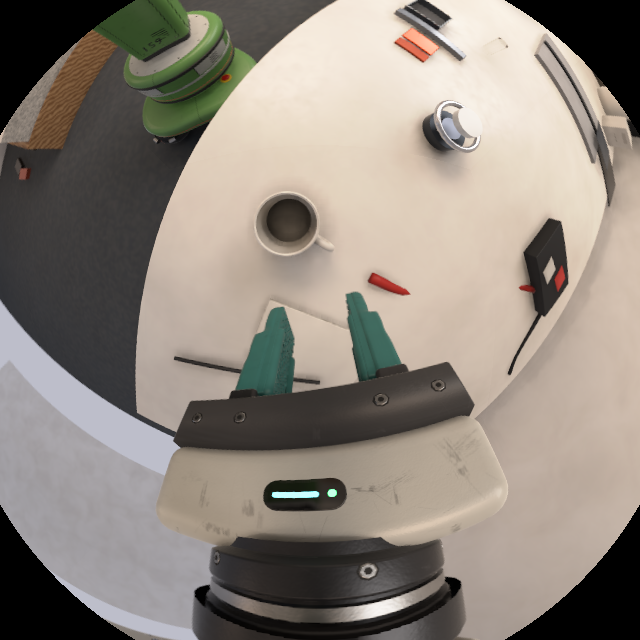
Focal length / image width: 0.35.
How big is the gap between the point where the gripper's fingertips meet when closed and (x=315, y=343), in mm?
309

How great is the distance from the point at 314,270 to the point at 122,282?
1.41m

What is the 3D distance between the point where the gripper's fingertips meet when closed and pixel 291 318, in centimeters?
27.7

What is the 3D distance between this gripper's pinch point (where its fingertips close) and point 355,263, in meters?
0.27

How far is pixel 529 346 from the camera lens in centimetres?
59.0

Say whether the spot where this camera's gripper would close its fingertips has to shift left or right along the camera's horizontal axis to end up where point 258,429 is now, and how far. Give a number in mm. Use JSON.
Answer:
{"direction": "left", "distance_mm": 17}

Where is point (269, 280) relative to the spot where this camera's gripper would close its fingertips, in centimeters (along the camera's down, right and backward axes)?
(-7.0, -9.0, -23.8)

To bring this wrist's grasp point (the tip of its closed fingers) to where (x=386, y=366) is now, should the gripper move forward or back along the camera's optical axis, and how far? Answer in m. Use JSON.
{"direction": "back", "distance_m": 0.072}

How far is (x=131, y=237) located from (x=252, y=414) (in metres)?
1.46

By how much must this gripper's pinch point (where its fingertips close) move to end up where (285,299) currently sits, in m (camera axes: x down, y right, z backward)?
(-0.037, -0.064, -0.260)

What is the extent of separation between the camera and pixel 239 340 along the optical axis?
0.45m

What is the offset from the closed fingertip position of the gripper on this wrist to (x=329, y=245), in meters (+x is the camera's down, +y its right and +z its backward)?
(-0.100, 0.014, -0.140)

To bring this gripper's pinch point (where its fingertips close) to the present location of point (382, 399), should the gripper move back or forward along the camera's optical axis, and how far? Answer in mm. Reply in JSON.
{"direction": "back", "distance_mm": 96}

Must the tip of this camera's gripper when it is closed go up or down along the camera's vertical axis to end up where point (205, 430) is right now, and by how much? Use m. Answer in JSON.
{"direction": "down", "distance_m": 0.037}

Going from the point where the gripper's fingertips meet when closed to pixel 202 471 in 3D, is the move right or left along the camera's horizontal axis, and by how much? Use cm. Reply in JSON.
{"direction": "left", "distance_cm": 3.1}

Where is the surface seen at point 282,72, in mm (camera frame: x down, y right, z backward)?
(-420, -64, -203)

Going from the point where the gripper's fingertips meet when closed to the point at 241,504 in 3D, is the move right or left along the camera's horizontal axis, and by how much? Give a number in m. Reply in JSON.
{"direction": "left", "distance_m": 0.017}

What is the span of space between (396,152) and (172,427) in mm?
971

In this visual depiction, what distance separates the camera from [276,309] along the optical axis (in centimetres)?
14.4

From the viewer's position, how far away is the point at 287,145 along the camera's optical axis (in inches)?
11.03
